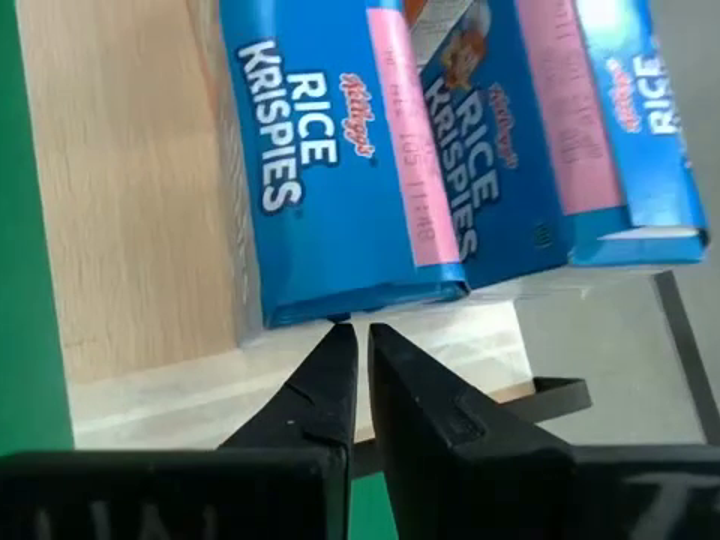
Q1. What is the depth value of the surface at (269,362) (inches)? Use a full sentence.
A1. The distance between the lens and the surface at (269,362) is 7.9 inches.

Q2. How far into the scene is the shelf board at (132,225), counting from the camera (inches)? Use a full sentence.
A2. The shelf board at (132,225) sits 7.8 inches from the camera.

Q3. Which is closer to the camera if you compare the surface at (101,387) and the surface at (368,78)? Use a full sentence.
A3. Of the surface at (101,387) and the surface at (368,78), the one in front from the camera's view is the surface at (368,78).

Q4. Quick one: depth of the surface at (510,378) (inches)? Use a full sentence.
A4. The range from the camera to the surface at (510,378) is 9.0 inches.

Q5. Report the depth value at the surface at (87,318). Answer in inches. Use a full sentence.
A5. The depth of the surface at (87,318) is 7.3 inches.

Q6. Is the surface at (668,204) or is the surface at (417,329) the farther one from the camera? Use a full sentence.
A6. Between the surface at (668,204) and the surface at (417,329), the one lying at greater depth is the surface at (417,329).

